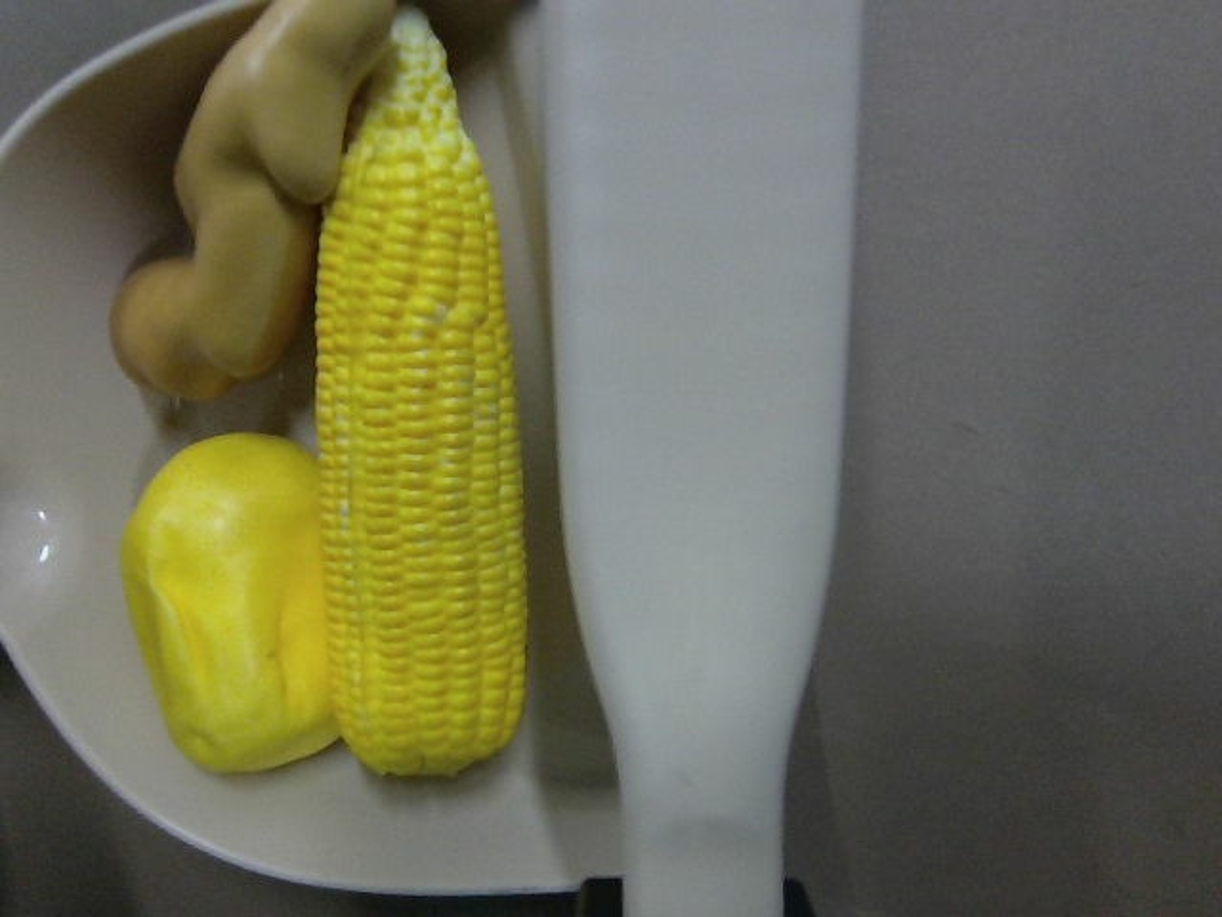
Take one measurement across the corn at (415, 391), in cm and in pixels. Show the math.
Physical size ≈ 4.8 cm
Edges: (318, 396), (514, 386)
Size in pixels = √((514 − 318)² + (396 − 386)²) = 196 px
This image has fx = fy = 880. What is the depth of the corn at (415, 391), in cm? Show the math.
Depth = focal length × physical size / size in pixels = 880 × 4.8 / 196 = 21.6 cm
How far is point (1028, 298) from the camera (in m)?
0.241
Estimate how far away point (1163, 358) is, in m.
0.240
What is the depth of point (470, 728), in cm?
22.9
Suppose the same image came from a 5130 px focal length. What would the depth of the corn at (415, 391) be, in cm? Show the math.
Depth = focal length × physical size / size in pixels = 5130 × 4.8 / 196 = 125.6 cm
